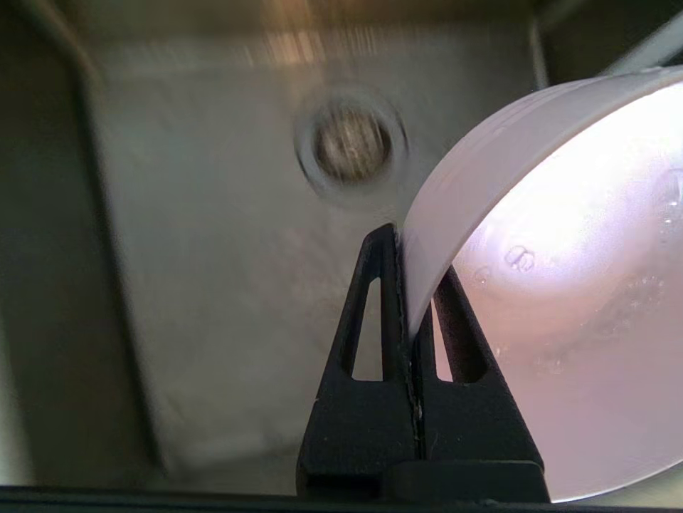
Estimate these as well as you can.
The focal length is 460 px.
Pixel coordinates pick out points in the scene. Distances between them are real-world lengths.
[request] How far is point x=358, y=169 away from point x=183, y=254? Tell me briefly.
[reply] That's roughly 7.6 in.
[request] What depth would a depth sensor at the camera report for point x=183, y=254? Tell me briefly.
[reply] Point x=183, y=254 sits about 17.2 in away.
[request] What distance separates point x=368, y=172 from point x=270, y=453? Tell me briefly.
[reply] Estimated: 11.7 in.
[request] Tell me the distance between the camera and point x=358, y=169. Tell me briefly.
[reply] Somewhere near 19.0 in.
[request] What distance separates point x=119, y=112 from the camera? Tell me briefly.
[reply] About 16.6 in.
[request] distance from camera to point x=289, y=230? Tell me briefly.
[reply] It's roughly 18.2 in from the lens.
[request] Depth estimate for point x=581, y=46, please. Tell me briefly.
[reply] Maybe 18.3 in.
